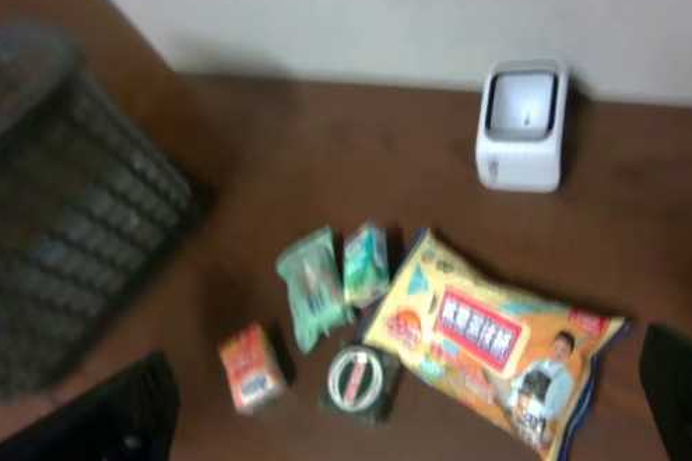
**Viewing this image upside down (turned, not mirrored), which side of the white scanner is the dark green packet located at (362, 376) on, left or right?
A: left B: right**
B: right

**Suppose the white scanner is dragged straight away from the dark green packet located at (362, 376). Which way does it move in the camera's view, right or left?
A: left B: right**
B: right

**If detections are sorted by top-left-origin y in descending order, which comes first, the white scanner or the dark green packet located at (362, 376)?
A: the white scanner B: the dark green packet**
B: the dark green packet

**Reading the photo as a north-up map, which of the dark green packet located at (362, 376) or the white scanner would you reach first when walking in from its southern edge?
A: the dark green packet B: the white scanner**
A: the dark green packet

